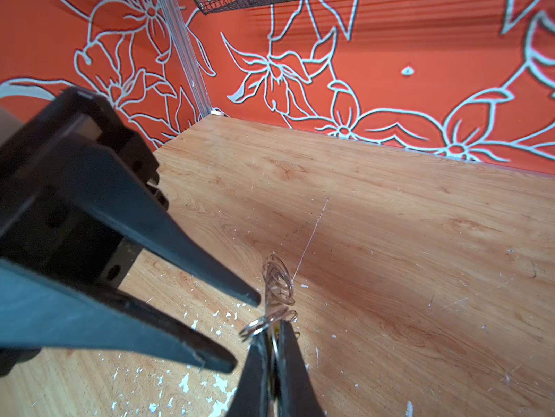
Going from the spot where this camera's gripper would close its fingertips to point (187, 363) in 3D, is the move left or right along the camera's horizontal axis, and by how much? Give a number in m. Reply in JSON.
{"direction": "left", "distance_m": 0.026}

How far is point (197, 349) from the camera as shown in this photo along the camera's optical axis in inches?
3.04

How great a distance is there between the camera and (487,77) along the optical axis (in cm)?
38.2

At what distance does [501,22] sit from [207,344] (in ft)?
1.724

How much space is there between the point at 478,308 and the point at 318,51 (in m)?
0.508

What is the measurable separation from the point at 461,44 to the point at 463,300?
369mm

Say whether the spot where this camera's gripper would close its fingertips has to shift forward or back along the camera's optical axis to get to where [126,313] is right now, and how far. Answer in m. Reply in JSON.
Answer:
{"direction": "back", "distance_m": 0.022}

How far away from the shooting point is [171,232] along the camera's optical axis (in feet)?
0.275

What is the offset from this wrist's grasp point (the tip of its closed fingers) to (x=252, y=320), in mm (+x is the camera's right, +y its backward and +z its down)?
(-31, -213, 89)

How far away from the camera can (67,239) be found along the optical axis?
8.7cm

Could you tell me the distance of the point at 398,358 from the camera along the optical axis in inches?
10.16

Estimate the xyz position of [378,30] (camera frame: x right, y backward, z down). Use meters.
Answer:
(0.186, -0.423, -0.306)

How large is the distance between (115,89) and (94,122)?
2.195ft

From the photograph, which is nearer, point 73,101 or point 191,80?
point 73,101

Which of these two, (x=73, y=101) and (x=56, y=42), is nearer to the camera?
(x=73, y=101)

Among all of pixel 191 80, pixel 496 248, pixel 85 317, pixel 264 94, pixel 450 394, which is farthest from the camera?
pixel 191 80

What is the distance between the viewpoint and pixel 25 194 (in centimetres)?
7.5

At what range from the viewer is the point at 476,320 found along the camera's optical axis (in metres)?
0.270

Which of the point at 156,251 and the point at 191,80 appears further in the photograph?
the point at 191,80

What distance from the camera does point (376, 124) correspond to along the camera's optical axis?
0.530 meters

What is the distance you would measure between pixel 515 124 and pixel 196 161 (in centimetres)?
65.3

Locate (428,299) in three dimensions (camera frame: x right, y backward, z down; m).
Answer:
(0.185, -0.293, 0.104)

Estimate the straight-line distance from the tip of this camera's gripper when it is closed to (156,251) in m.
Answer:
0.054

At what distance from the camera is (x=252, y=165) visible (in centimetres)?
55.0

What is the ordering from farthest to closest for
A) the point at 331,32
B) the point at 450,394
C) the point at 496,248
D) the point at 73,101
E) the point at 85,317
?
1. the point at 331,32
2. the point at 496,248
3. the point at 450,394
4. the point at 73,101
5. the point at 85,317

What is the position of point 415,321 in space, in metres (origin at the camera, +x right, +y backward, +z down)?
(0.160, -0.279, 0.124)

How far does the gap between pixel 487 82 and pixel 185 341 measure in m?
0.541
